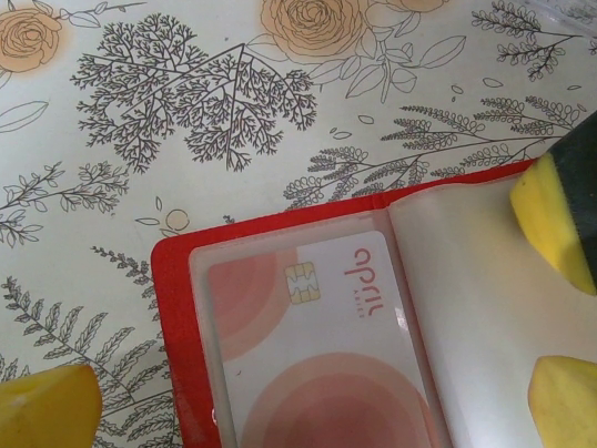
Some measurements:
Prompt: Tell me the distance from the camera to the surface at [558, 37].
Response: 15.6 centimetres

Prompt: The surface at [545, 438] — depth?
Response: 8.8 centimetres

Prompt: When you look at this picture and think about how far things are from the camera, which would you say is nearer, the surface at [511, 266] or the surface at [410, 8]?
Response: the surface at [511, 266]

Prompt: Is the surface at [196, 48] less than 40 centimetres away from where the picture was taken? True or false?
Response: true

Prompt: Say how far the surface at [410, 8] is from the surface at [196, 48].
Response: 8.0 centimetres

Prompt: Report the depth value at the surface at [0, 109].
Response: 15.1 centimetres

